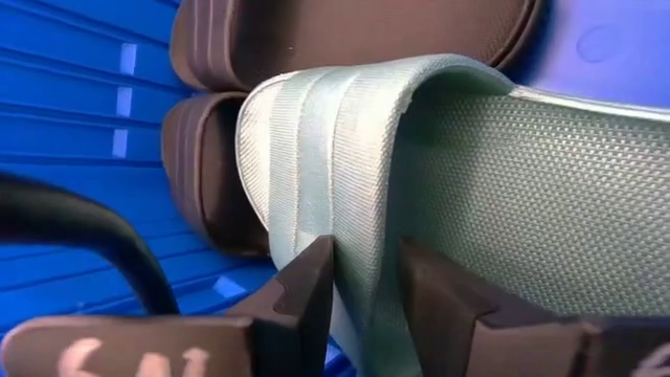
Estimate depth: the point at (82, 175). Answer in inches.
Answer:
8.9 in.
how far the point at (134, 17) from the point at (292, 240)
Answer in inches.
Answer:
8.8 in.
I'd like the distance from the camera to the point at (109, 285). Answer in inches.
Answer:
6.0 in.
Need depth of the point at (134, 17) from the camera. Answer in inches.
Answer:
9.6 in.
